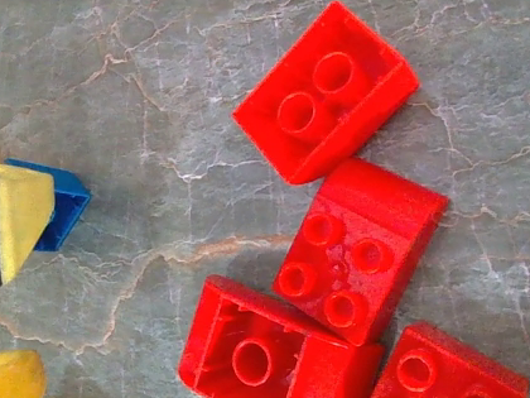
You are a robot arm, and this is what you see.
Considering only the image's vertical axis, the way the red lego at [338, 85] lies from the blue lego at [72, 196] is up.
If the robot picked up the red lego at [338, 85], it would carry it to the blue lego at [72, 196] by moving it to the left in the frame.
